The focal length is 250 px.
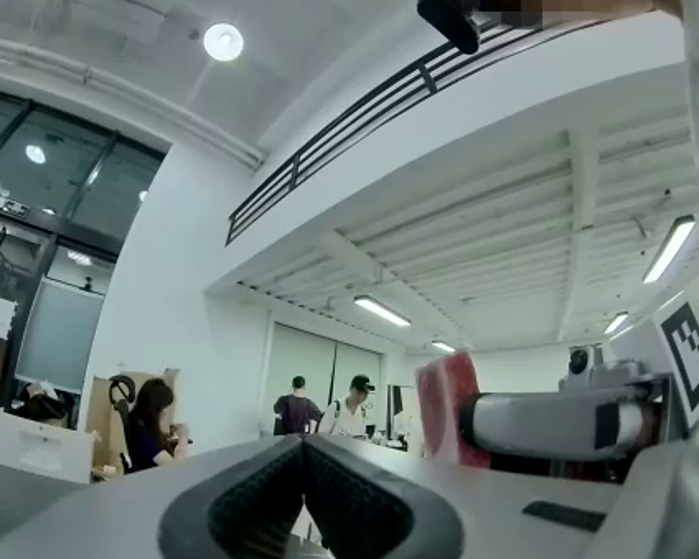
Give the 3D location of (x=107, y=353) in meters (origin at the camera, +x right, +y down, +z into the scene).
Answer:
(-2.658, 0.759, 1.881)

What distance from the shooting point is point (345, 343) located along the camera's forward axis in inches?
206.58

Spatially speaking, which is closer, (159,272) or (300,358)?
(159,272)

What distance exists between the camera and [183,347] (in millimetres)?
2616

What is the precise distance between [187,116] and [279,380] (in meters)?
4.475

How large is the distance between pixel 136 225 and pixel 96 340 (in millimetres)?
1559

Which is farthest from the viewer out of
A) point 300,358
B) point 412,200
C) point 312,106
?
point 300,358

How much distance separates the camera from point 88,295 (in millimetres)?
2050

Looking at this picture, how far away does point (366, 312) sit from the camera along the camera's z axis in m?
4.360

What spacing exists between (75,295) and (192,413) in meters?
2.146

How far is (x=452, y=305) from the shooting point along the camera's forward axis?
3.790 meters

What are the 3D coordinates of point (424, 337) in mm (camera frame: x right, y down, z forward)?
(1746, 1288, 5628)

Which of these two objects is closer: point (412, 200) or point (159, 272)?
point (412, 200)

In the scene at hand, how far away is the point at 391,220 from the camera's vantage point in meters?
2.157

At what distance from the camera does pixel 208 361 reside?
2.817 meters

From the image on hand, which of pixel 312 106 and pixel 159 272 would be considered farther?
pixel 312 106

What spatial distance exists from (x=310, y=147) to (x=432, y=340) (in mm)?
4575

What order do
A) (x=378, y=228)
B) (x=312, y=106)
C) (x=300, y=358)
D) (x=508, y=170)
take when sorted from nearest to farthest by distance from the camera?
(x=508, y=170)
(x=378, y=228)
(x=312, y=106)
(x=300, y=358)

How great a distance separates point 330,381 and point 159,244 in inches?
152.70

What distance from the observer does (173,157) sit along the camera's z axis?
3.110 meters

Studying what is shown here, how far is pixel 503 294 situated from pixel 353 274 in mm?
2098

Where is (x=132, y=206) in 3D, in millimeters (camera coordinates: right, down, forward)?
(-3067, -1188, 2766)

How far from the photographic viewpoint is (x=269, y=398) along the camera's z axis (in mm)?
3488
